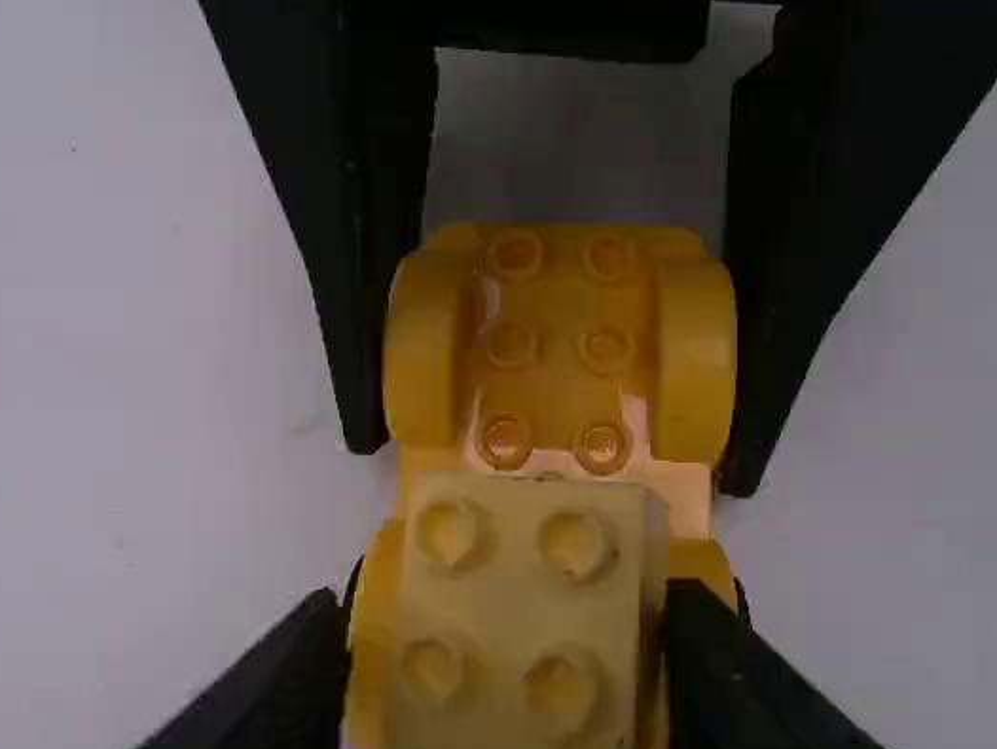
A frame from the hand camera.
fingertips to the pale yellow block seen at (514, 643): 1.3 centimeters
